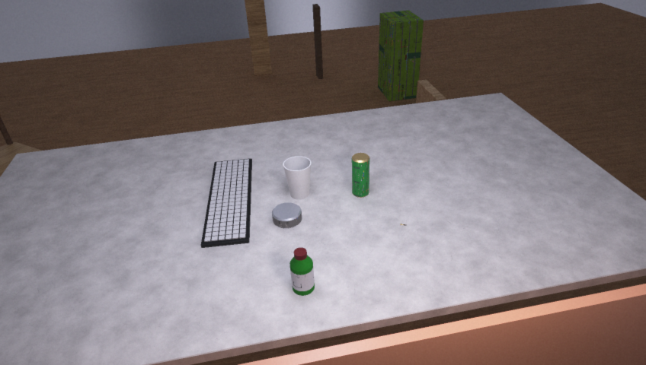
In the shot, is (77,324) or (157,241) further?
(157,241)

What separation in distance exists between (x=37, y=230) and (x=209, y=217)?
50.6 centimetres

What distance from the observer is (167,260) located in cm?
120.6

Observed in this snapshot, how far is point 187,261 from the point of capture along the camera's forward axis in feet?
3.938

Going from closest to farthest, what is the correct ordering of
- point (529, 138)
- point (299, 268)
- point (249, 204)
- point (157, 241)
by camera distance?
point (299, 268) < point (157, 241) < point (249, 204) < point (529, 138)

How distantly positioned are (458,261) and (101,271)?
92.1 cm

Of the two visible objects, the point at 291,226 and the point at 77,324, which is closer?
the point at 77,324

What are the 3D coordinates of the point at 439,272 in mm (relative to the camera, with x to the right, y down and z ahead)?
(290, 224, 1129)

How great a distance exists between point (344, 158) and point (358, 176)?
0.252 meters

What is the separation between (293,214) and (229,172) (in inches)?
13.85

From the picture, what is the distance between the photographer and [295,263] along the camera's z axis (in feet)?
3.421

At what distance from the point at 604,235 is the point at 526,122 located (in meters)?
0.665

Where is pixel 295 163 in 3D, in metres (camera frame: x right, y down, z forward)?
(-0.086, -0.058, 1.409)

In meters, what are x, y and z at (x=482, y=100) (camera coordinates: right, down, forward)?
(0.679, -0.348, 1.938)

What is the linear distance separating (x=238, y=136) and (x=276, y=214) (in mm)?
574

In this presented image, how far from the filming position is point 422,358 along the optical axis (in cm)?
72.3

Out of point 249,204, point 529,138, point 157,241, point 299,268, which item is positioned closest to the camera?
point 299,268

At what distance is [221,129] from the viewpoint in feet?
5.964

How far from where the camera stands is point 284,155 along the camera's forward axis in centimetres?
163.0

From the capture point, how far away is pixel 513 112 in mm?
1838

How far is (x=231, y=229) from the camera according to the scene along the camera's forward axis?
127.5 centimetres

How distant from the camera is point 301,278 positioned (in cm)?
105.3

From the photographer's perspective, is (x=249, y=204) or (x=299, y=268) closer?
(x=299, y=268)
